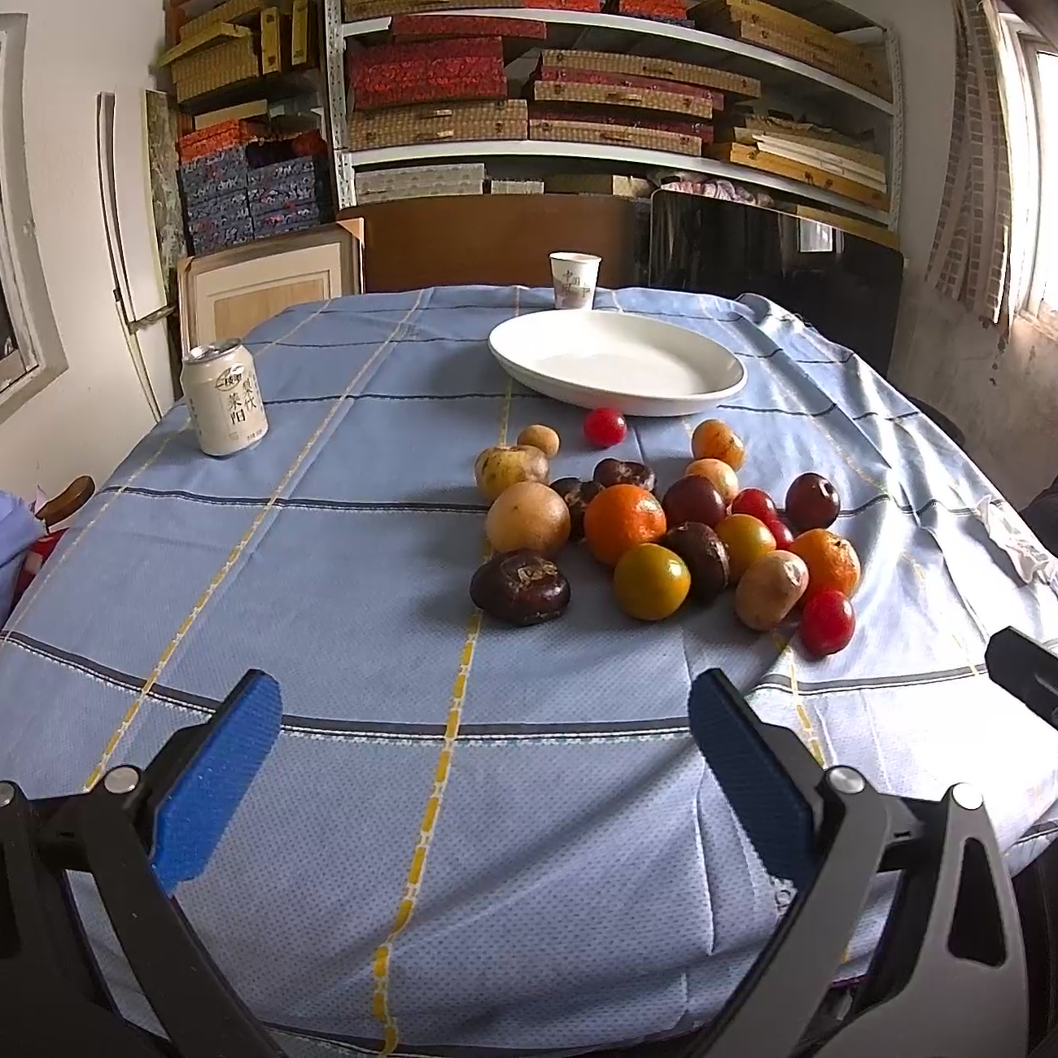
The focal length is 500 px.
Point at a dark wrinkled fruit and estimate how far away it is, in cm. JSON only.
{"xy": [519, 587], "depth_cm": 23.6}
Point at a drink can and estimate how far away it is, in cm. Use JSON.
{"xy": [225, 397], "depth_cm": 35.4}
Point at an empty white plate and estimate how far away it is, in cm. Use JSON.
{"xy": [616, 362], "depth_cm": 50.1}
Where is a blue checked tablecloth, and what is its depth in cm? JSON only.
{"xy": [330, 571], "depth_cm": 27.7}
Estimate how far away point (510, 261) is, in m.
1.346
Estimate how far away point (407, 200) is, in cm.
124.7
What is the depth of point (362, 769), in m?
0.175
